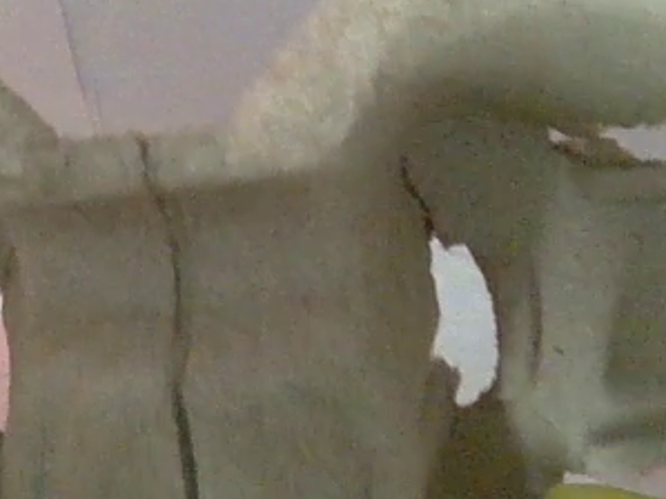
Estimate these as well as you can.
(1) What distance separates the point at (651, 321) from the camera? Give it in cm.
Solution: 9.6
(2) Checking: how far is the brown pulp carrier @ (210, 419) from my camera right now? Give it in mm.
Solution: 69
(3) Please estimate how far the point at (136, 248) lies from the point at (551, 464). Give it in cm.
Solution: 5.4
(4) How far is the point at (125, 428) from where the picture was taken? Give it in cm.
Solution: 6.9
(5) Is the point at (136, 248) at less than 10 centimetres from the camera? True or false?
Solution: true
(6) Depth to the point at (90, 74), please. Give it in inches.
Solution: 7.2
